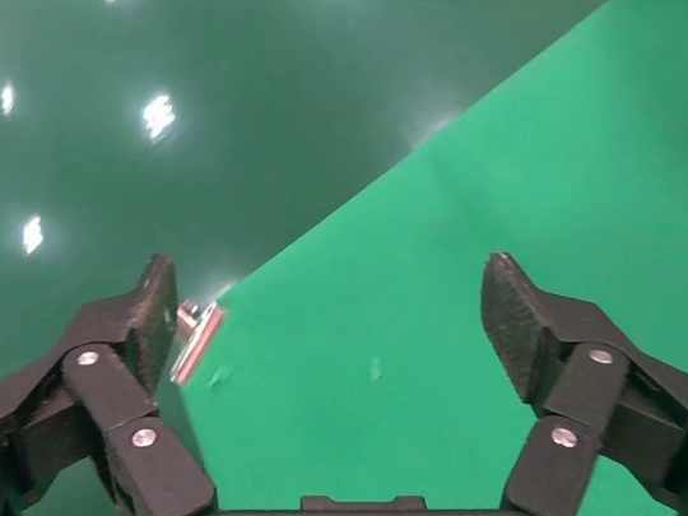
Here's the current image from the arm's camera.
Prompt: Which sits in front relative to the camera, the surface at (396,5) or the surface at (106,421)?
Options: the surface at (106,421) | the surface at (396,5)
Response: the surface at (106,421)

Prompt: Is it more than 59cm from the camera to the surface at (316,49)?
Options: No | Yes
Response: No

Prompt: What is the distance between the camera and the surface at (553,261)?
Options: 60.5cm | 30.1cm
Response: 30.1cm

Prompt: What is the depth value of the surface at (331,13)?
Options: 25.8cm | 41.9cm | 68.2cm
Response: 41.9cm

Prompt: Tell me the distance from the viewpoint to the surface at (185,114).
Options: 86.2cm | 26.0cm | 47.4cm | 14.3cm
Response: 47.4cm

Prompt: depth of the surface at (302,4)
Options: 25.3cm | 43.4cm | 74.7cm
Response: 43.4cm

